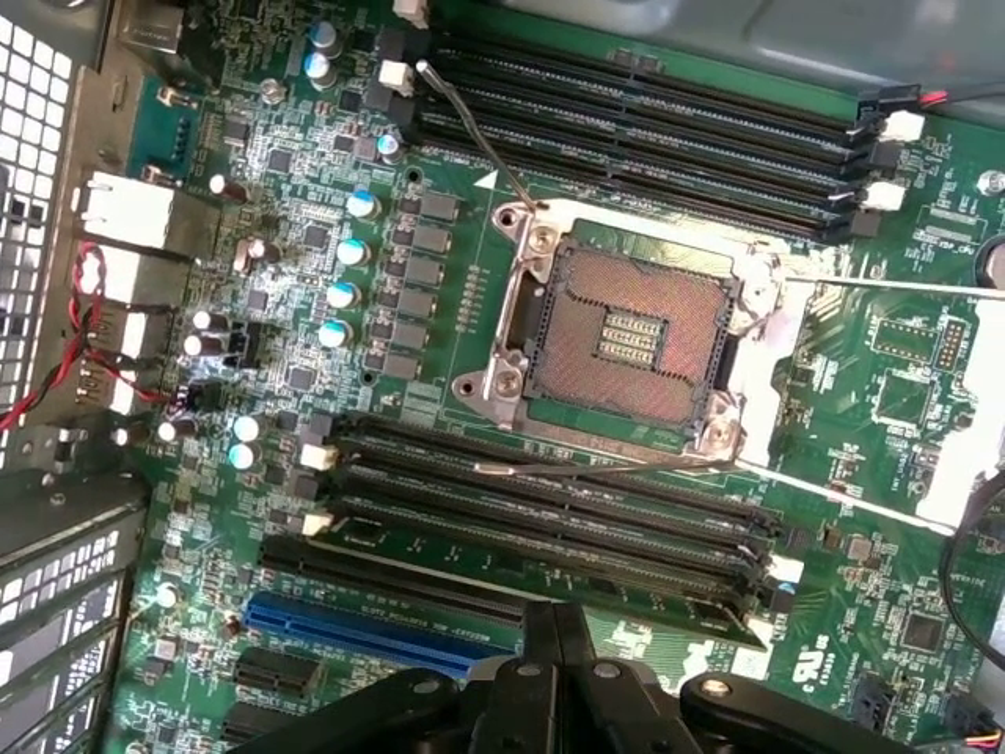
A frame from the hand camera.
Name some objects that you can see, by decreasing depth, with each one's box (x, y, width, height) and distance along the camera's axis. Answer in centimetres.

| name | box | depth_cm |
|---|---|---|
| green motherboard | [104, 0, 901, 754] | 20.1 |
| black cable | [945, 82, 60, 22] | 18.2 |
| red and black wire | [0, 243, 165, 189] | 18.1 |
| red and black wire | [919, 82, 86, 26] | 18.1 |

